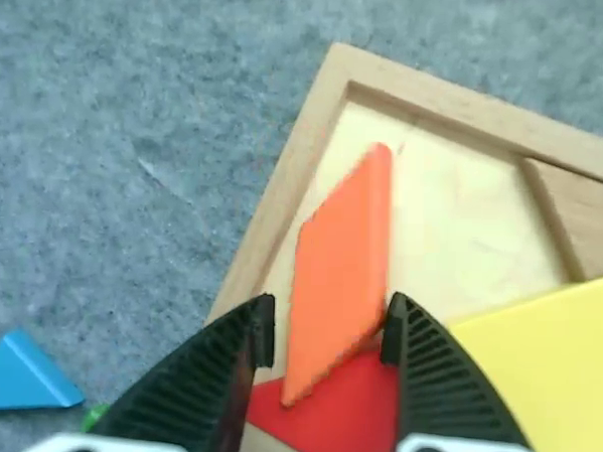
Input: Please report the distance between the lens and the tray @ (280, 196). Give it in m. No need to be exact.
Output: 0.13
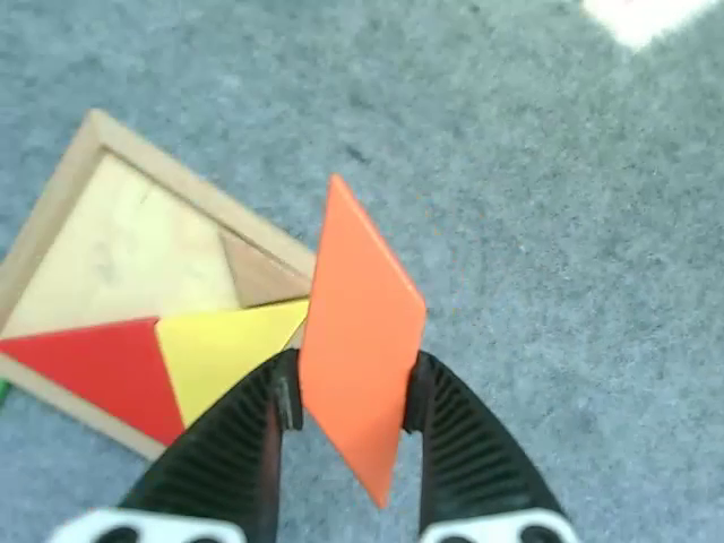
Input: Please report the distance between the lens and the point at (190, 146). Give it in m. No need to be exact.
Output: 0.20
